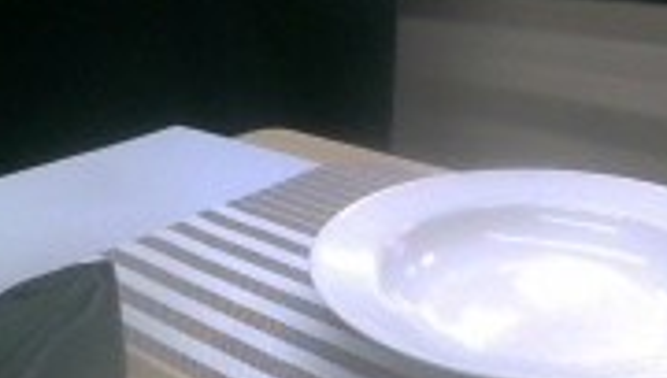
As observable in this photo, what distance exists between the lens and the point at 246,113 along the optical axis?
167.6cm

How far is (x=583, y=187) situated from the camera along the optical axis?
0.427 metres

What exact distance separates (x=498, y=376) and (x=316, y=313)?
5.15 inches

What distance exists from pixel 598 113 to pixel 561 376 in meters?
1.368

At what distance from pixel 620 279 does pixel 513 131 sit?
52.57 inches

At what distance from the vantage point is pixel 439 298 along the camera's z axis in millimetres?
370

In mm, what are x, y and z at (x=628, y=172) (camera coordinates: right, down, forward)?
(578, -33, 1531)

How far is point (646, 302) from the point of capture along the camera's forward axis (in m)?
0.351

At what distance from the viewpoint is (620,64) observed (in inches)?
58.45

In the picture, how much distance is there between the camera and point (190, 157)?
0.606 meters

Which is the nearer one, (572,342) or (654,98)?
(572,342)

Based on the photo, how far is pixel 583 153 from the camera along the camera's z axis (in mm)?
1584

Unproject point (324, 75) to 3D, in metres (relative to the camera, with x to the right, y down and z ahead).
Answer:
(-0.012, -0.206, 1.509)

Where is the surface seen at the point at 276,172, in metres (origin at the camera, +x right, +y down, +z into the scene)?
(-0.037, -0.011, 0.562)

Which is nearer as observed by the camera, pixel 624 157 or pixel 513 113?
pixel 624 157

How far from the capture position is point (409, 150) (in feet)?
6.121

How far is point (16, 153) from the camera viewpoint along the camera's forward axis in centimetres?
144.7

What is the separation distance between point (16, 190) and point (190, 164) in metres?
0.114

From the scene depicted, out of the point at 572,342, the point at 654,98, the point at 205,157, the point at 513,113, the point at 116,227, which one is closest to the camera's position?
the point at 572,342

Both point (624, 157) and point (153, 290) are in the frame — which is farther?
point (624, 157)

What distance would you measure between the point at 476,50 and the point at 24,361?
1.669 meters

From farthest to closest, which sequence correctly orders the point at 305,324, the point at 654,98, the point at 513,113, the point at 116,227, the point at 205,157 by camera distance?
the point at 513,113, the point at 654,98, the point at 205,157, the point at 116,227, the point at 305,324

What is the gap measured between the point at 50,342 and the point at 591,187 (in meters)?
0.387
